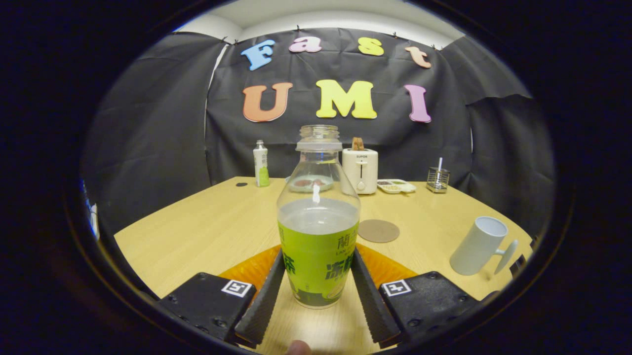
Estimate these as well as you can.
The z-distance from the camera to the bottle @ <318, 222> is 9 centimeters.
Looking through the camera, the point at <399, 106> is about 70 centimeters away.
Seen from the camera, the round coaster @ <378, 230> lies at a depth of 29 centimeters.
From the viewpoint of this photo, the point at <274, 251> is 13 centimeters away.
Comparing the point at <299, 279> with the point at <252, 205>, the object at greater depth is the point at <252, 205>.
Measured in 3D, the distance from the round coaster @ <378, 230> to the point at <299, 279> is 23 centimeters.
